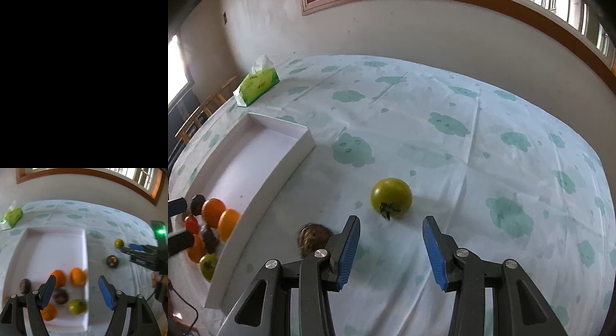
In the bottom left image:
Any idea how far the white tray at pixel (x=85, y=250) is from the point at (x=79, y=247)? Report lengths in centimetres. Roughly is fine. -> 4 cm
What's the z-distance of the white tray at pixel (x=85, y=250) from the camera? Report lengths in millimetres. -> 209 mm
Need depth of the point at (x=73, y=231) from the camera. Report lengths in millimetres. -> 262 mm
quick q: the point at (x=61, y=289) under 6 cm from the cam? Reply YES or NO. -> NO
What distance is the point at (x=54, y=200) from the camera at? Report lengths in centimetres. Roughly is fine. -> 46 cm
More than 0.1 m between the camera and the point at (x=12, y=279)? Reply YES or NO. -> YES
